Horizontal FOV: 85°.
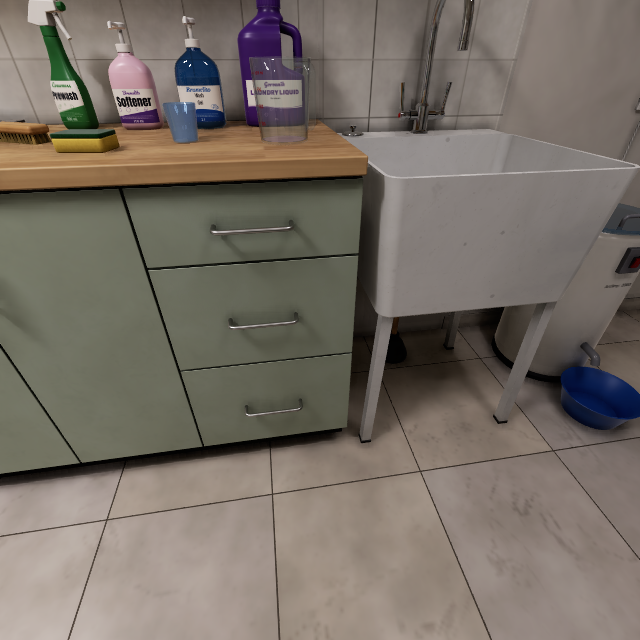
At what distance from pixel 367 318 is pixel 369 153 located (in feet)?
2.393

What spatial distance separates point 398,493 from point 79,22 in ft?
5.043

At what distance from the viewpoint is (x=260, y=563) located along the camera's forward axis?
0.895 m

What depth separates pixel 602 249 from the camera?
108.4 centimetres

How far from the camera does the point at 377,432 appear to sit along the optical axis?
3.994 feet

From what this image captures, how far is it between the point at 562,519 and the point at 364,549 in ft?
1.858

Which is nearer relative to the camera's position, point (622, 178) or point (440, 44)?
point (622, 178)

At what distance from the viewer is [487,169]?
1.162 meters

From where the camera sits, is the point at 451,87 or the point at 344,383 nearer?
the point at 344,383

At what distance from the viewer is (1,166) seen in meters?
0.565

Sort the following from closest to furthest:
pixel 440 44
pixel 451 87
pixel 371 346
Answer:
pixel 440 44
pixel 451 87
pixel 371 346

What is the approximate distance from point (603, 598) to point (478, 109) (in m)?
1.407

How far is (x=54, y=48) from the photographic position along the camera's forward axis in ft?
2.694

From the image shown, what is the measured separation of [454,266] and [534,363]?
841 mm

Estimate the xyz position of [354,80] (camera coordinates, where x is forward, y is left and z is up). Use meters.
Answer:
(1.060, -0.104, 0.725)

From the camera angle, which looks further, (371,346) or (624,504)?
(371,346)

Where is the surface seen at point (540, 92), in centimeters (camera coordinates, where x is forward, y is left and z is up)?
(116.7, -73.4, 75.8)

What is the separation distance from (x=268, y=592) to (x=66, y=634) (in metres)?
0.449

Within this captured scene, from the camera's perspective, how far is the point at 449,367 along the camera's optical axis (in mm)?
1482

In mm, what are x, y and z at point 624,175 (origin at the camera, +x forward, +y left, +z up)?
(728, -632, 300)

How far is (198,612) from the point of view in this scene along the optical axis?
814 mm

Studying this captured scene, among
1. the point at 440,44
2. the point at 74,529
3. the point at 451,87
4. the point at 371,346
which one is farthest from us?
the point at 371,346

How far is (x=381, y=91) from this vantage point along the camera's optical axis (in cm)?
108.8
